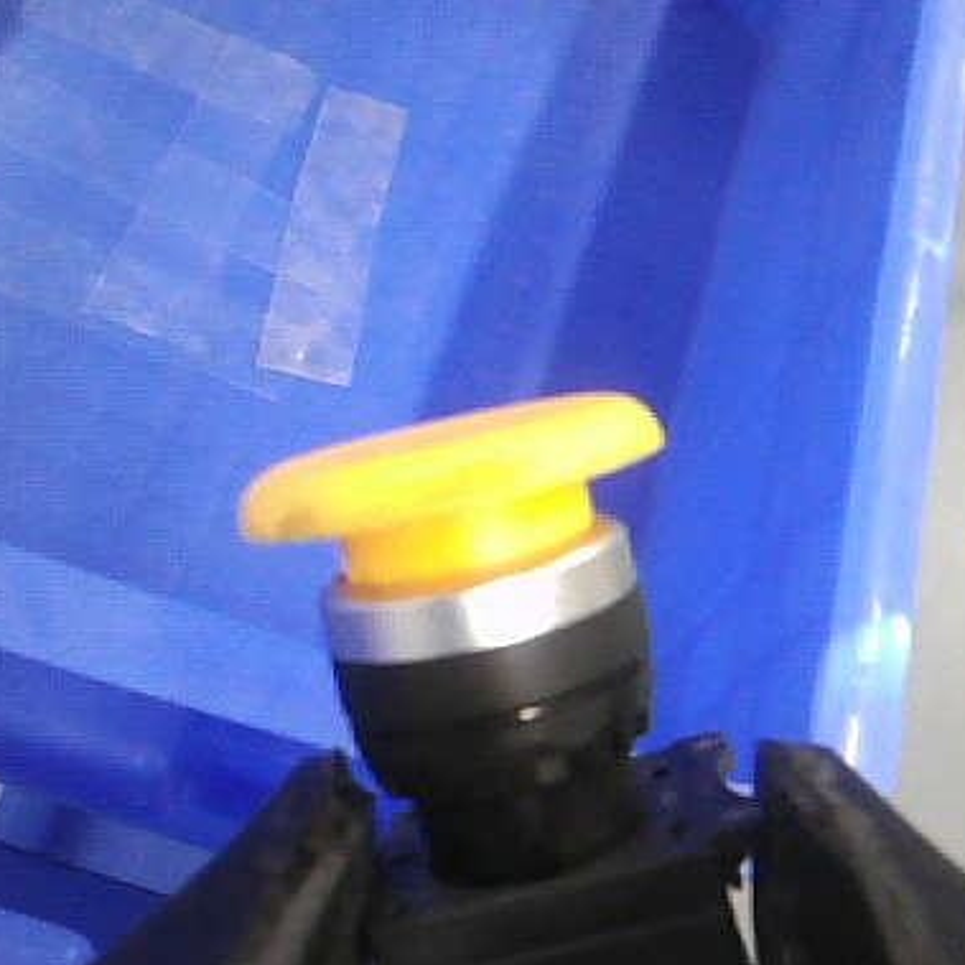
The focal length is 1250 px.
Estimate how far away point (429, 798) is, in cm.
10.6
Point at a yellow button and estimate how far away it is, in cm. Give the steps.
Location: (449, 505)
Opposite edges: (302, 539), (644, 457)
Size in pixels = √((644 - 302)² + (539 - 457)²) = 352 px
True size ≈ 3.0 cm
Distance from the camera = focal length × true size / size in pixels = 1250 × 3.0 / 352 = 10.7 cm
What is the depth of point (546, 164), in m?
0.475
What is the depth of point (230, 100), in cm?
44.4
